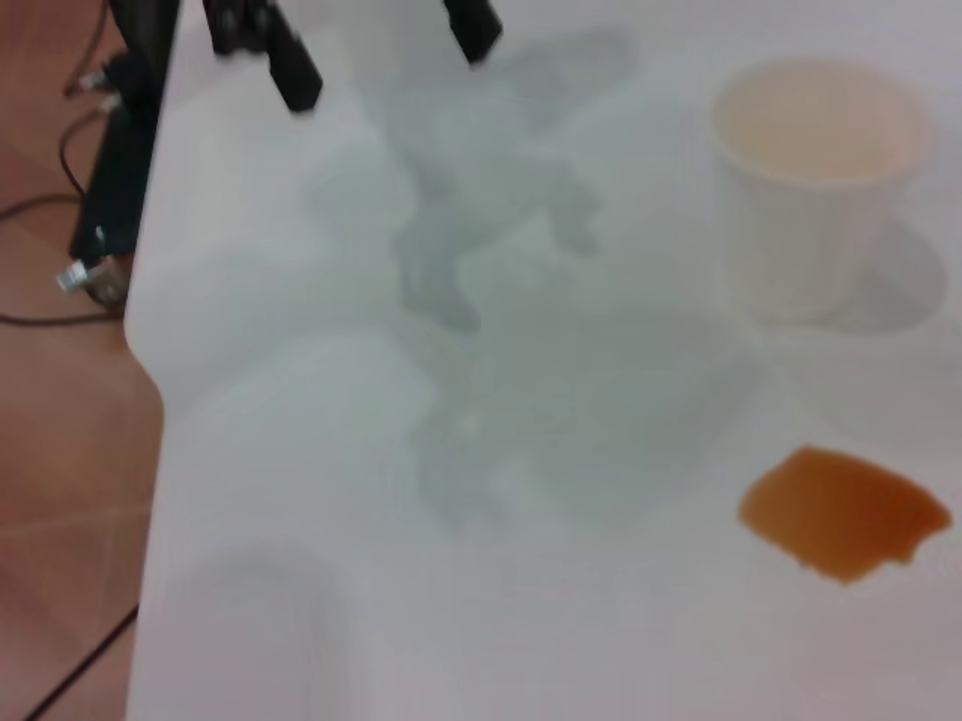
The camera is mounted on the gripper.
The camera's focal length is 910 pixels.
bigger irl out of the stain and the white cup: the white cup
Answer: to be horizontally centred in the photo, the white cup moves left.
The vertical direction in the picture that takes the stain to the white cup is up.
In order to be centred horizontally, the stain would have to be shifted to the left.
